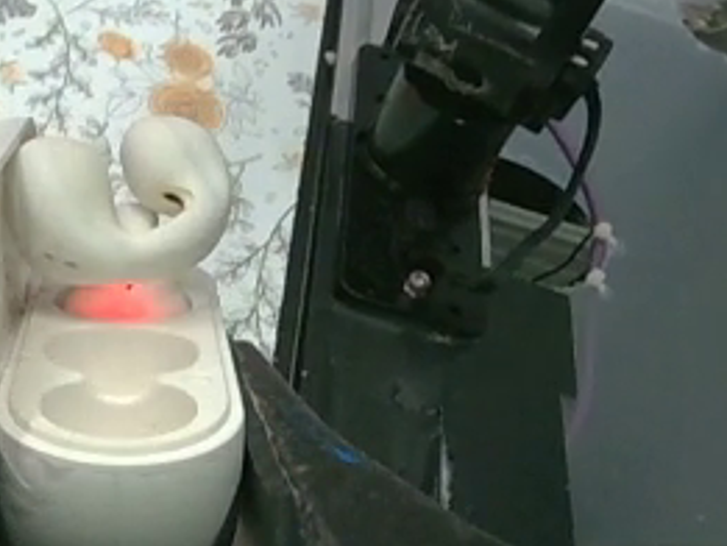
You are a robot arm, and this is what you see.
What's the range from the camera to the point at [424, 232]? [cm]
54.0 centimeters

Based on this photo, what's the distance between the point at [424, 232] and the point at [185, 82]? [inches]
5.8 inches

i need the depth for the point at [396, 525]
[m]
0.087 meters

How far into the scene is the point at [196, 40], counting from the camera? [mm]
595 millimeters

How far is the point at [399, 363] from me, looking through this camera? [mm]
492 millimeters

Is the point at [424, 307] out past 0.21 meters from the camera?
yep

